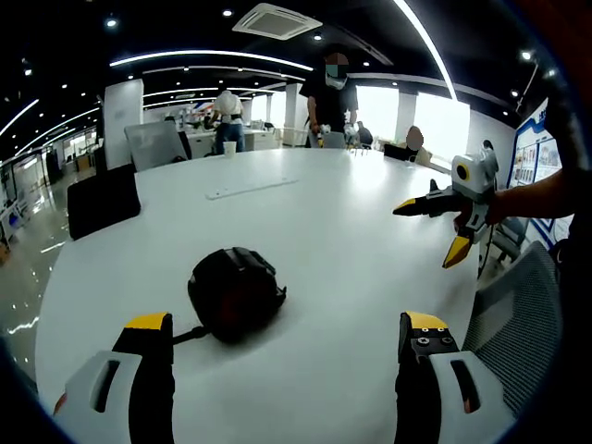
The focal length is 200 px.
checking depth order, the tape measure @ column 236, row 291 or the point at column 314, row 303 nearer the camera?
The tape measure @ column 236, row 291.
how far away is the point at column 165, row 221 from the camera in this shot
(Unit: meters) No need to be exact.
0.36 meters.
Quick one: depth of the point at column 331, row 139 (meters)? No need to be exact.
1.45 meters.
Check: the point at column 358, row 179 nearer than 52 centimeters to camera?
No.
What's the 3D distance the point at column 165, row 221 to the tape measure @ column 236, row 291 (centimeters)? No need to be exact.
32 centimeters.
